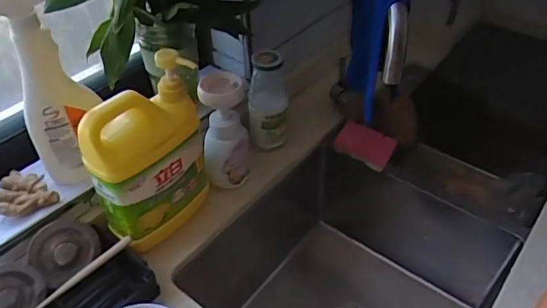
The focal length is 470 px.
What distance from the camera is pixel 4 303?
21.67 inches

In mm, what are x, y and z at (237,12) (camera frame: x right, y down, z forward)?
(-49, -190, 641)

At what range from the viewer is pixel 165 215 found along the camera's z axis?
2.051 ft

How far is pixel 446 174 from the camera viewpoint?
3.120 ft

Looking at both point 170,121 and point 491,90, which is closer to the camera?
point 170,121

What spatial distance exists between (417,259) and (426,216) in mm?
103

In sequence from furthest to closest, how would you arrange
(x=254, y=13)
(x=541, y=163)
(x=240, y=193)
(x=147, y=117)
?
1. (x=541, y=163)
2. (x=240, y=193)
3. (x=254, y=13)
4. (x=147, y=117)

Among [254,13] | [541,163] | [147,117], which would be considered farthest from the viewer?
[541,163]

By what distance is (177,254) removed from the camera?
63.6cm

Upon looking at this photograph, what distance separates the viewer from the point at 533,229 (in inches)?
26.61

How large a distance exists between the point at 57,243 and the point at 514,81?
0.89 meters

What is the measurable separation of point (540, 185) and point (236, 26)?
27.15 inches

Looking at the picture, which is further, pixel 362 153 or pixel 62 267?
pixel 362 153

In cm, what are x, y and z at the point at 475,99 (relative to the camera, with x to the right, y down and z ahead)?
(41.2, -11.2, 95.9)

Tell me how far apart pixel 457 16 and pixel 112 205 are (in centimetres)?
83.0

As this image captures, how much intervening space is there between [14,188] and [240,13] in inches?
14.58

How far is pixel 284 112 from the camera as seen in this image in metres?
0.75

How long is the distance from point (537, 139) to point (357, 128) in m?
0.41

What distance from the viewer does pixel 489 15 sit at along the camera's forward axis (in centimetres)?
108.0

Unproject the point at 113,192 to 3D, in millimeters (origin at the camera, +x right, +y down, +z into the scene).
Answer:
(-186, 44, 551)

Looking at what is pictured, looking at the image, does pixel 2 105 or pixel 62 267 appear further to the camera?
pixel 2 105

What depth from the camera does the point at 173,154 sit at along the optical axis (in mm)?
580

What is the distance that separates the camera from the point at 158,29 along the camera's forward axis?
628mm
